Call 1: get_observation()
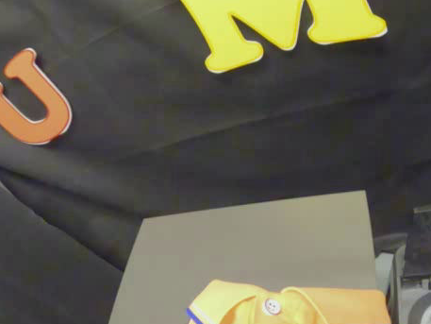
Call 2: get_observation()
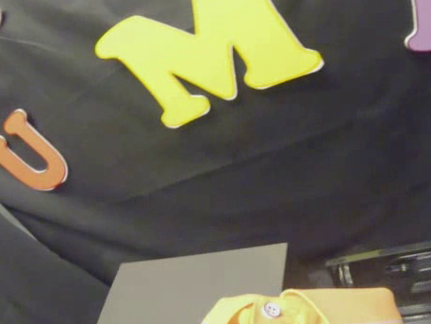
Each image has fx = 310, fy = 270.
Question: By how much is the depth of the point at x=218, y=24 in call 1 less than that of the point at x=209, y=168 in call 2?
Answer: 147 millimetres.

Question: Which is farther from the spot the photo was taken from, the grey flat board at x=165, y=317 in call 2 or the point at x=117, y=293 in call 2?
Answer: The point at x=117, y=293 in call 2.

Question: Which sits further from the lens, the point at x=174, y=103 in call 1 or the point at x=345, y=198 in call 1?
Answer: The point at x=174, y=103 in call 1.

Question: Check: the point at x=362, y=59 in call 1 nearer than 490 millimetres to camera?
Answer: Yes.

